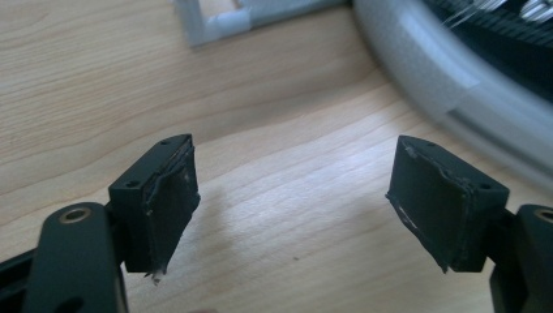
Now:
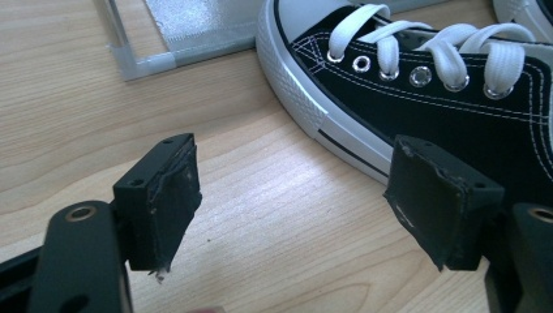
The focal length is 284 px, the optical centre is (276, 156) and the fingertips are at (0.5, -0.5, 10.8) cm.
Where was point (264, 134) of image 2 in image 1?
[366, 116]
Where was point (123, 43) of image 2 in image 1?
[190, 3]
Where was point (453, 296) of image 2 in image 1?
out of view
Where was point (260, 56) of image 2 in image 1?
[359, 14]
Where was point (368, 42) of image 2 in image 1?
out of view
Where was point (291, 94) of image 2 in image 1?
[408, 62]
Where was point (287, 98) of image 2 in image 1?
[400, 67]
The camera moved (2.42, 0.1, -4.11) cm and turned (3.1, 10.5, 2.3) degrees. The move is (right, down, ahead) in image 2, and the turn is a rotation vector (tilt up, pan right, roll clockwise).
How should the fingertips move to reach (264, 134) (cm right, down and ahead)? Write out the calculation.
Same point in image 1: (366, 116)
Lens distortion: small
Without the rotation = (366, 116) rotated by (-3.1, -10.5, -2.3) degrees = (310, 130)
Shift in x = 310 - 264 = 46 px
Pixels from centre = 310 - 276 = 34 px
Depth = (focal length * move right - pixels from centre * move ahead) / shift = (284 * 2.42 - 34 * (-4.11)) / 46 = (687.28 - (-139.74)) / 46 = 827.02 / 46 = 18.0 cm
Right of the camera = (x - centre x) * depth / focal length = (264 - 276) * 18.0 / 284 = -0.8 cm
Down from the camera = (y - centre y) * depth / focal length = (134 - 156) * 18.0 / 284 = -1.4 cm
Offset = (right, down, depth) - fingertips = (-0.8, -1.4, 18.0) - (0.5, -0.5, 10.8) = (-1.3, -0.9, 7.2) cm
Is that point where the fingertips would close? no
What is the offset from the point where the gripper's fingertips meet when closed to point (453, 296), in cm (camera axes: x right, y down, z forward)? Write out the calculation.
Same point in image 1: out of view, so can't triangulate
Estimated depth: about 14.6 cm
Right of the camera = (x - centre x) * depth / focal length = (453 - 276) * 14.6 / 284 = 9.1 cm
Down from the camera = (y - centre y) * depth / focal length = (296 - 156) * 14.6 / 284 = 7.2 cm
Offset = (right, down, depth) - fingertips = (9.1, 7.2, 14.6) - (0.5, -0.5, 10.8) = (8.6, 7.7, 3.8) cm
Is that point where the fingertips would close? no
